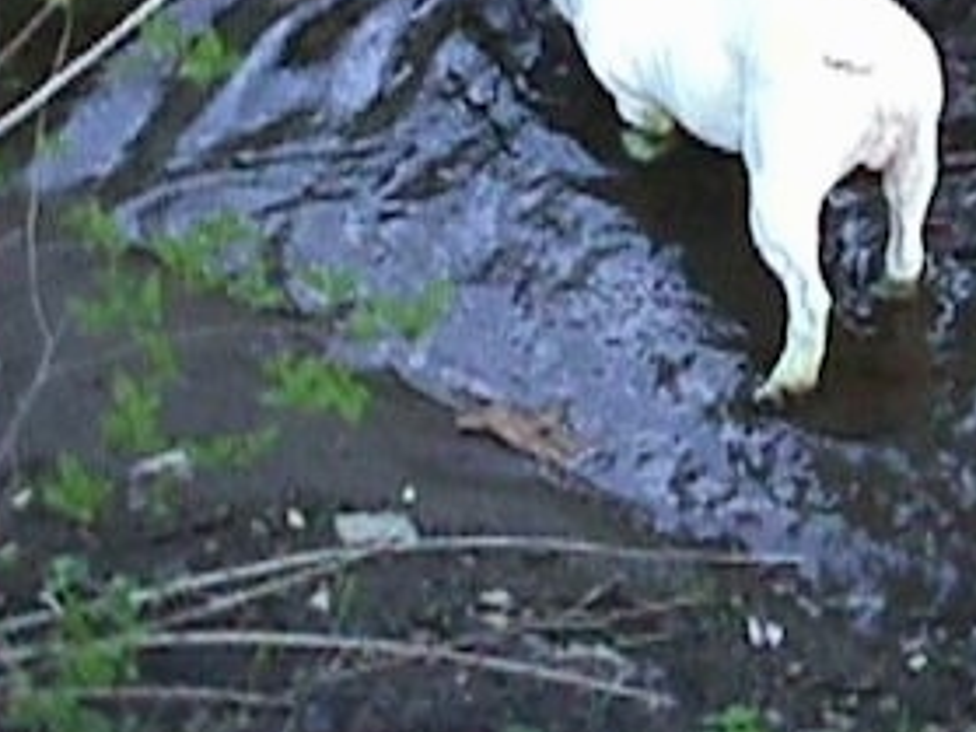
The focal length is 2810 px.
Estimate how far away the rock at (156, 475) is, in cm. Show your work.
Edge pixels: (128, 476), (193, 476)
Real size ≈ 12.1 cm
Apparent size = 193 − 128 = 65 px
Depth = focal length × real size ÷ apparent size = 2810 × 12.1 ÷ 65 = 523.1 cm
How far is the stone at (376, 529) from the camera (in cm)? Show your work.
Edge pixels: (334, 530), (418, 530)
Real size ≈ 15.4 cm
Apparent size = 418 − 334 = 84 px
Depth = focal length × real size ÷ apparent size = 2810 × 15.4 ÷ 84 = 515.2 cm
